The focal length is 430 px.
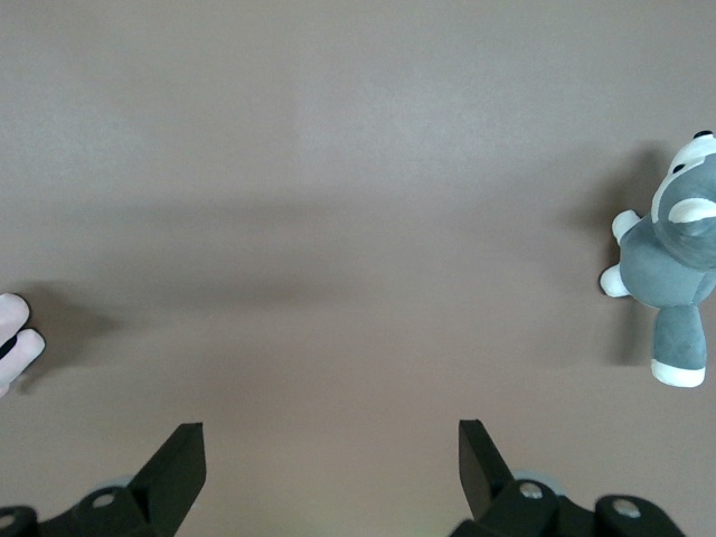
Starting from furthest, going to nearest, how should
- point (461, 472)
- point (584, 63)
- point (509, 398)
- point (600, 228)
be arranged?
point (509, 398), point (600, 228), point (584, 63), point (461, 472)

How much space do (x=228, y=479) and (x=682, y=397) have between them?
66.3cm

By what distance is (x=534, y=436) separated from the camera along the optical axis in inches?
24.39

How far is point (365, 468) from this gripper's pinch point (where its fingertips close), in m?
0.521

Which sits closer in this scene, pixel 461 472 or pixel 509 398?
pixel 461 472

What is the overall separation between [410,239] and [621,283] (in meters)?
0.269

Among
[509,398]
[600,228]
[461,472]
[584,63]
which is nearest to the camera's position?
[461,472]

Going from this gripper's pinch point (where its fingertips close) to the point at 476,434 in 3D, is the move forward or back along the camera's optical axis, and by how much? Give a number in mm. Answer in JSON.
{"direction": "back", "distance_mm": 30}

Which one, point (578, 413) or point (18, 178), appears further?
point (578, 413)

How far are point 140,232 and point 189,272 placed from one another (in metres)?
0.078

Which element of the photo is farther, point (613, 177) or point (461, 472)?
point (613, 177)

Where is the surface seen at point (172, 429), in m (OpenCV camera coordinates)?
(-0.268, 0.226, 0.613)

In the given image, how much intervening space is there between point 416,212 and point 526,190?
0.452ft

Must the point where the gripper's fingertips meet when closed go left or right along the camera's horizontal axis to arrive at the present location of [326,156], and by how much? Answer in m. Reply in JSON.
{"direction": "left", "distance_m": 0.031}

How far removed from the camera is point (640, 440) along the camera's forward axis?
0.622 m

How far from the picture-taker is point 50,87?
0.501m

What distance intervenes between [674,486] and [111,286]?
851mm

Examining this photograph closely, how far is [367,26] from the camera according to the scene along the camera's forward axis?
48.8 cm

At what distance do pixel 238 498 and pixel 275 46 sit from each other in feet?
2.041

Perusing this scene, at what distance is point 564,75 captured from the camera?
0.502 m

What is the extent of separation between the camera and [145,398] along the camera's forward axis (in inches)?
23.65

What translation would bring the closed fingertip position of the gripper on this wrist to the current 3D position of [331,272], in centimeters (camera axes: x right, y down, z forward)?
(-2.6, -5.7, 39.5)

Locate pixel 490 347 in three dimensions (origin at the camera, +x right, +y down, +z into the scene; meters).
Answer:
(0.176, 0.104, 0.585)

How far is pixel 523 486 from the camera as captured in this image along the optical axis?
10.6 cm

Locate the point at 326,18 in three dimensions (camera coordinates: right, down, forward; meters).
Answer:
(-0.039, -0.285, 0.486)

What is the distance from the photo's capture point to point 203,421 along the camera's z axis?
610 mm

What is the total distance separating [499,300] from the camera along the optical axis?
0.569 metres
